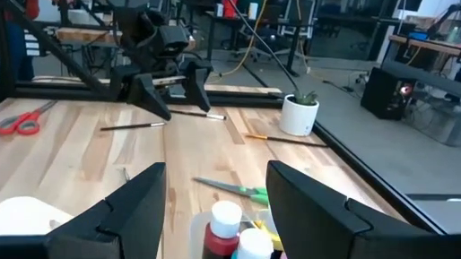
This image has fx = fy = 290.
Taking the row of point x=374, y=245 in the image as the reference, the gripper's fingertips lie above it.
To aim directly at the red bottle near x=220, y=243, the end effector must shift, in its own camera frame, down.
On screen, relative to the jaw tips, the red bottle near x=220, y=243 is lower.
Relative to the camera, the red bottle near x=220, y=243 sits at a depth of 0.253m.
